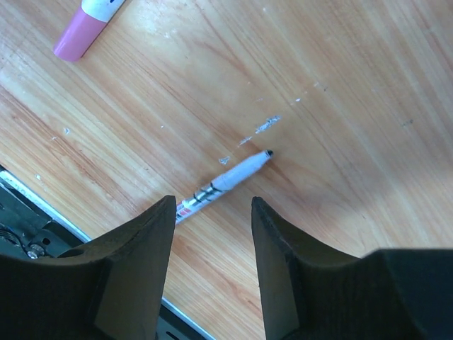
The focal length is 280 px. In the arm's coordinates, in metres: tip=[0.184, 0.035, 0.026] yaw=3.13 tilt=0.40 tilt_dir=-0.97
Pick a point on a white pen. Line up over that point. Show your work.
White pen: pixel (228, 180)
Where the gripper would land: (218, 191)
Offset right in the picture: about 0.006 m
Offset up in the picture: about 0.009 m
Picture right, in the arm's axes = (cos(yaw), sin(yaw)) = (cos(3.13), sin(3.13)) = (-1.000, 0.012)
Picture up, in the arm's axes = (-sin(yaw), cos(yaw)) = (-0.012, -1.000)
Move = offset right * picture right + offset up * picture up = 0.006 * (-1.000, 0.012) + 0.009 * (-0.012, -1.000) = (-0.006, -0.009) m
Target = tip + move = (0.184, 0.035) + (-0.006, -0.009) = (0.178, 0.026) m
Distance to move = sqrt((-0.006)^2 + (-0.009)^2) = 0.011 m
Already lined up (within 0.02 m)? 0.011 < 0.02, so yes
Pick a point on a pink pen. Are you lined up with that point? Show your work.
Pink pen: pixel (93, 14)
Where the gripper would land: (218, 191)
Offset right in the picture: about -0.054 m
Offset up in the picture: about 0.089 m
Picture right, in the arm's axes = (cos(yaw), sin(yaw)) = (cos(3.13), sin(3.13)) = (-1.000, 0.012)
Picture up, in the arm's axes = (-sin(yaw), cos(yaw)) = (-0.012, -1.000)
Move = offset right * picture right + offset up * picture up = -0.054 * (-1.000, 0.012) + 0.089 * (-0.012, -1.000) = (0.053, -0.090) m
Target = tip + move = (0.184, 0.035) + (0.053, -0.090) = (0.237, -0.055) m
Distance to move = sqrt(0.053^2 + (-0.090)^2) = 0.104 m
Lined up (within 0.02 m)? 0.104 >= 0.02, so no
